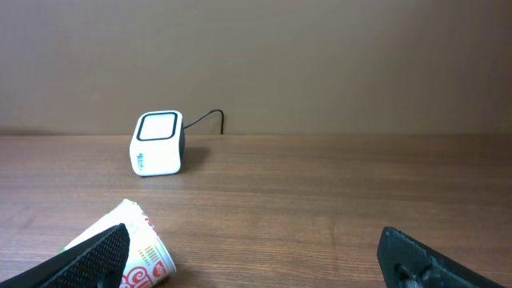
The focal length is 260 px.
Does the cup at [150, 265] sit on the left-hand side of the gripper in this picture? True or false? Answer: true
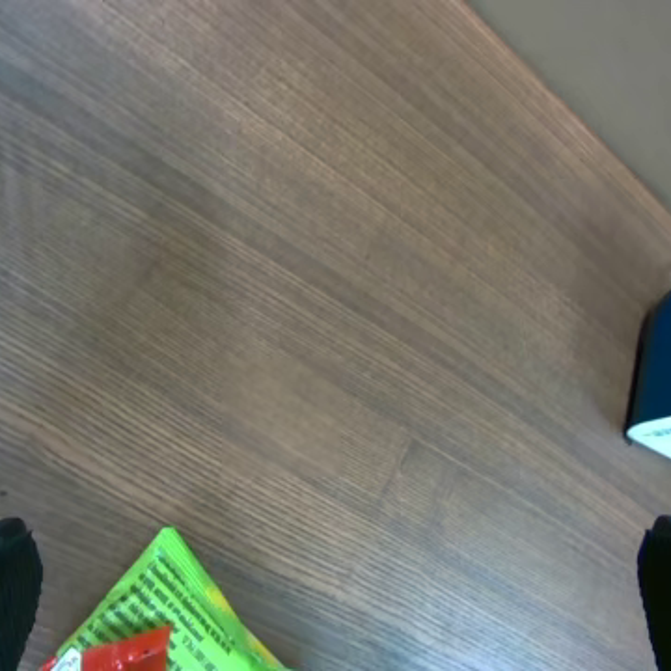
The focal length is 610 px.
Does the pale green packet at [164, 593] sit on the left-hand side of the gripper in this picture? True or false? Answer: true
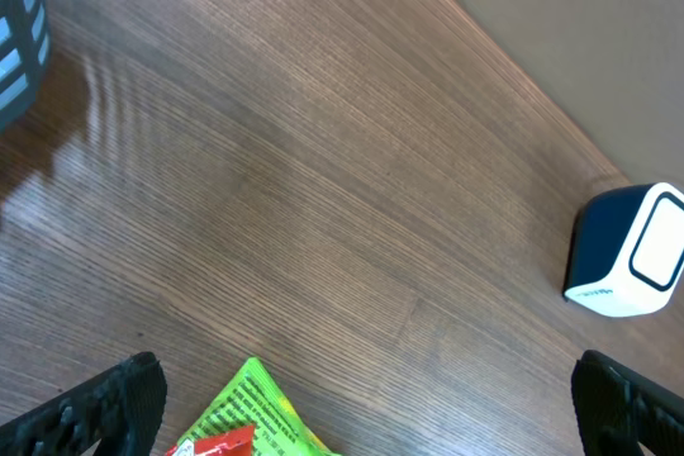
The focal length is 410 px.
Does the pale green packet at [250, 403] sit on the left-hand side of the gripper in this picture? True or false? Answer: true
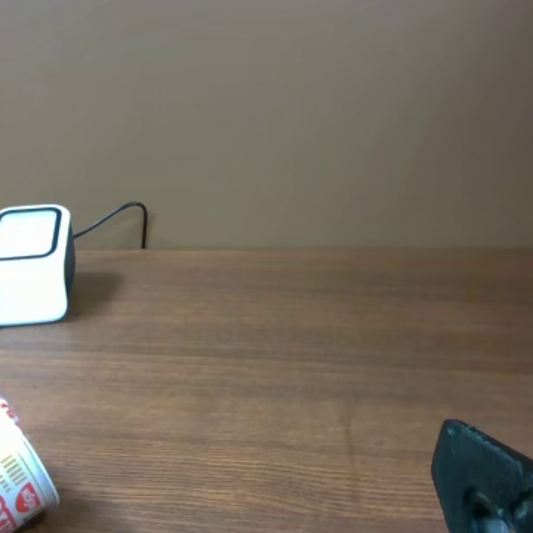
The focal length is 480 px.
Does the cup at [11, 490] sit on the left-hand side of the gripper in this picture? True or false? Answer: true
